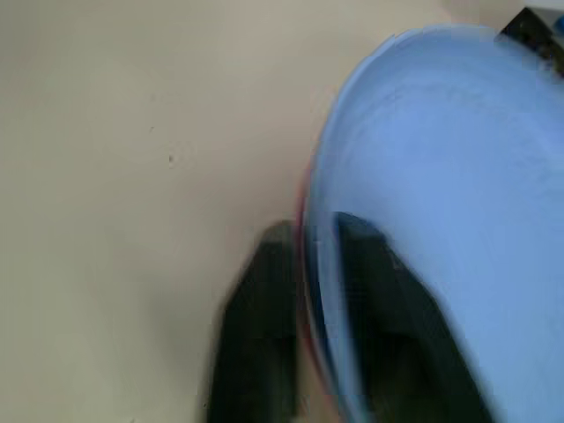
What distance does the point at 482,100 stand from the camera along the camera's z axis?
0.511 ft

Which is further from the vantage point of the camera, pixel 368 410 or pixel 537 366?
pixel 537 366

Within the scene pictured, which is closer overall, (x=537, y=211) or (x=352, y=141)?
(x=352, y=141)

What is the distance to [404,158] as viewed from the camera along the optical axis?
0.446ft

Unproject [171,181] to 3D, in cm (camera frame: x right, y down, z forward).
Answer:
(-4.7, -1.3, 15.5)

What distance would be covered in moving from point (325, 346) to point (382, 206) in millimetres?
61

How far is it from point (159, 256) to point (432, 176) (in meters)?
0.11

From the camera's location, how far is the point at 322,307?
8.1 cm

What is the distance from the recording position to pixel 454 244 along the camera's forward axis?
0.14m

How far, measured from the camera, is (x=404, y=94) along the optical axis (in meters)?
0.14

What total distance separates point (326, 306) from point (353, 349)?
1.2 centimetres

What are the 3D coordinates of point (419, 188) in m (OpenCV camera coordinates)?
(0.056, -0.008, 0.137)

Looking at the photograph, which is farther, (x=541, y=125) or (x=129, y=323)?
(x=541, y=125)

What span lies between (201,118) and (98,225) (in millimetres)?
74

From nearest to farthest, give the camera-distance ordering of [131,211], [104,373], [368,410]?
[368,410] → [104,373] → [131,211]

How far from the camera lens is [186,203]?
15.2 cm

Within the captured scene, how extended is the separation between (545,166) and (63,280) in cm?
22.5

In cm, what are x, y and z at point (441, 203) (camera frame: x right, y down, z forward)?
(6.7, -0.3, 14.2)

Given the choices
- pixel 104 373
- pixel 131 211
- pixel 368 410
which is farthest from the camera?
pixel 131 211

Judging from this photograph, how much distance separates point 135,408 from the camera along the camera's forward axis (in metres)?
0.11

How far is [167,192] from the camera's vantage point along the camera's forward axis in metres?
0.15

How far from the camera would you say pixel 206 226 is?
0.490 ft

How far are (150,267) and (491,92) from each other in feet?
0.54
